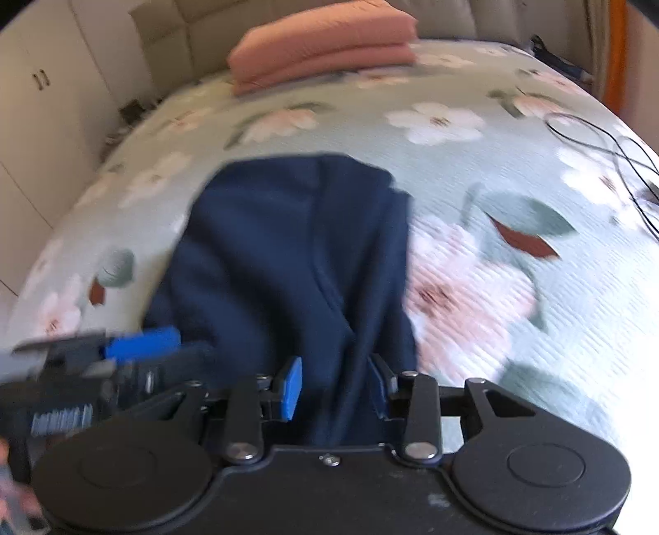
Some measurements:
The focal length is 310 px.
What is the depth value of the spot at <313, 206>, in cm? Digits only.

27.6

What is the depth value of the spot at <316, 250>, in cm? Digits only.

24.6

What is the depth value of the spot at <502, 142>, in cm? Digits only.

43.0

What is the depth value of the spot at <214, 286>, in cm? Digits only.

23.3

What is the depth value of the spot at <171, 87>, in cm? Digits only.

118.6

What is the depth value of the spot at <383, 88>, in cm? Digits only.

63.9

